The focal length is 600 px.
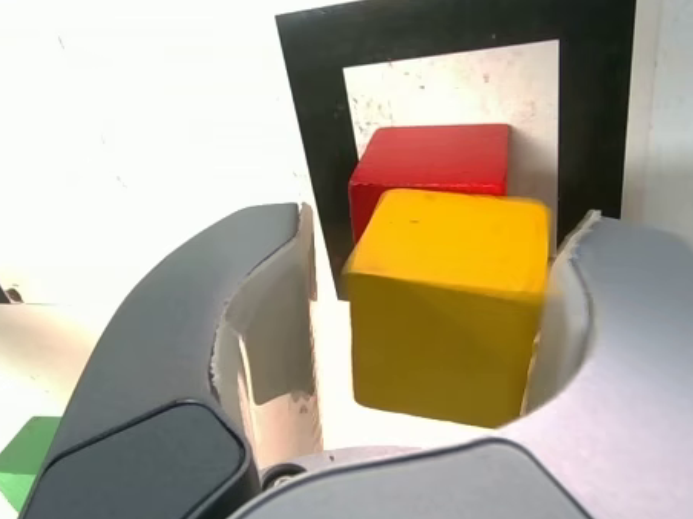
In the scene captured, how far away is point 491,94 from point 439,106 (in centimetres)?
1.5

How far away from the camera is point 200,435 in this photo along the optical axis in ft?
0.228

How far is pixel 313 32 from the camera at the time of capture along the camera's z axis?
179 millimetres

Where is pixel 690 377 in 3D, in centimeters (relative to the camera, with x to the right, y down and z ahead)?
(3.9, 1.3, 6.9)

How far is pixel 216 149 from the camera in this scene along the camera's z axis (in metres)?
0.208

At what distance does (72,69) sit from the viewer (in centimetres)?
20.4

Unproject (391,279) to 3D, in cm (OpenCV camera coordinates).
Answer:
(0.8, 0.4, 11.4)

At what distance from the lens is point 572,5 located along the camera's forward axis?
0.160 m

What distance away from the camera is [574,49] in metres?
0.166

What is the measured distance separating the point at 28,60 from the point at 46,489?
189mm

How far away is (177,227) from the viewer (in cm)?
23.2

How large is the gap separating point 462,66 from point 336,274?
0.088m

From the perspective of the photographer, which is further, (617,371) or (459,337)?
(459,337)

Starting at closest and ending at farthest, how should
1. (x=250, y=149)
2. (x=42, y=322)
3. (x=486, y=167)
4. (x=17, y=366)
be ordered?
(x=486, y=167) < (x=250, y=149) < (x=42, y=322) < (x=17, y=366)

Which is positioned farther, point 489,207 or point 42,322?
point 42,322

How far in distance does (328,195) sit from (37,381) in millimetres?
214

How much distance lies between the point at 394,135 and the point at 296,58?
0.038 metres

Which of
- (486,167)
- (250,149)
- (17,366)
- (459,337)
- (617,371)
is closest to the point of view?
(617,371)

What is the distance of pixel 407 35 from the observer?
0.173 m

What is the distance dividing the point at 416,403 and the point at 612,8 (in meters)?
0.114

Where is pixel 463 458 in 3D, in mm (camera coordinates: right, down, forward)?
(12, 20, 61)

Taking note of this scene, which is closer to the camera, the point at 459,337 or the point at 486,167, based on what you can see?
the point at 459,337

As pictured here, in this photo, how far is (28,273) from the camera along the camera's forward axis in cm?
26.8
